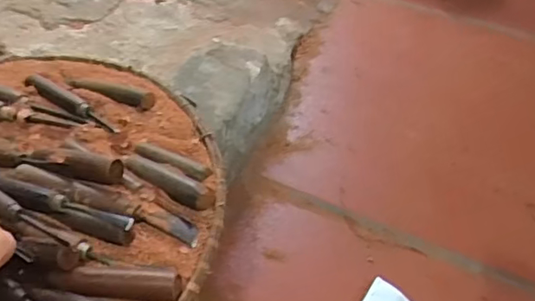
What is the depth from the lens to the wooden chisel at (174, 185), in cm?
55.5
